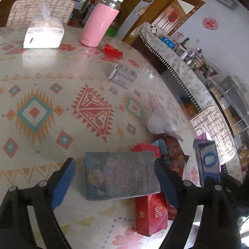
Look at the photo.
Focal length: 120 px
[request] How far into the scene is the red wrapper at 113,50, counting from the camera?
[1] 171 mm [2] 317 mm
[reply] 2
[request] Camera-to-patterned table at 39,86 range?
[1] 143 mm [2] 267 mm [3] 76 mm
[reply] 1
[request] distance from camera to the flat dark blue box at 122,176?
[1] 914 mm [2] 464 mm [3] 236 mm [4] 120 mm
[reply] 4
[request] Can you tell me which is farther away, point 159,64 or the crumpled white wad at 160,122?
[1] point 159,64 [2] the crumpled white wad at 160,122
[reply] 1
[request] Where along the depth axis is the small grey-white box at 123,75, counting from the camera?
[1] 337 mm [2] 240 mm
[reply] 2
